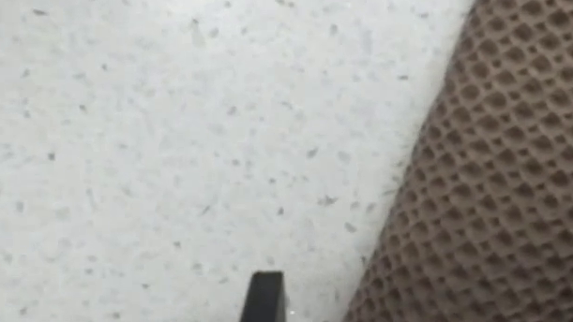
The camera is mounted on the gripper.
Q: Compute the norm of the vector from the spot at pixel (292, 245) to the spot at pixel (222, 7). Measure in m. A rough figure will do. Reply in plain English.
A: Straight-line distance, the spot at pixel (292, 245) to the spot at pixel (222, 7): 0.07 metres.
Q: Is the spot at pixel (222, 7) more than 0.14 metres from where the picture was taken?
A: Yep.
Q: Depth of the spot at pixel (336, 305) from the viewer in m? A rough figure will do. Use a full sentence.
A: The z-distance from the camera to the spot at pixel (336, 305) is 0.19 metres.
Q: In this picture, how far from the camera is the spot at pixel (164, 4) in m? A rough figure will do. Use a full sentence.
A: The depth at the spot at pixel (164, 4) is 0.19 metres.
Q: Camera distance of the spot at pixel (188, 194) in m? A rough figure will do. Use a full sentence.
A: The distance from the camera to the spot at pixel (188, 194) is 0.19 metres.
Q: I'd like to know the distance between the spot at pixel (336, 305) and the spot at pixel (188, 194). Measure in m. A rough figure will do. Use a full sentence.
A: The real-world distance between the spot at pixel (336, 305) and the spot at pixel (188, 194) is approximately 0.05 metres.
